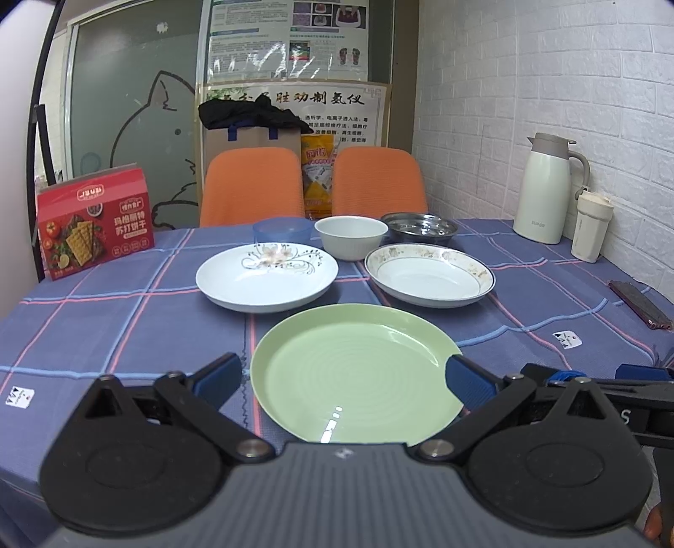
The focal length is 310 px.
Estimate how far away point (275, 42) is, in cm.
116.3
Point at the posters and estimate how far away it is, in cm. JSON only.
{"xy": [291, 37], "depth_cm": 116.6}
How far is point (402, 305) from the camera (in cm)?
37.3
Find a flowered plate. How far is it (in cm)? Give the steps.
Position in the image: (266, 277)
Endpoints: (196, 282), (337, 273)
Size in pixels = sqrt((337 - 196)^2 + (282 - 273)^2) = 141 px
Physical size: about 17.4 cm
Depth = focal length * physical size / size in pixels = 310 * 17.4 / 141 = 38.3 cm
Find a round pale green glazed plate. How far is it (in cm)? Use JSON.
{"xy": [355, 371], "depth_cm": 26.9}
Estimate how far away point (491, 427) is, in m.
0.066
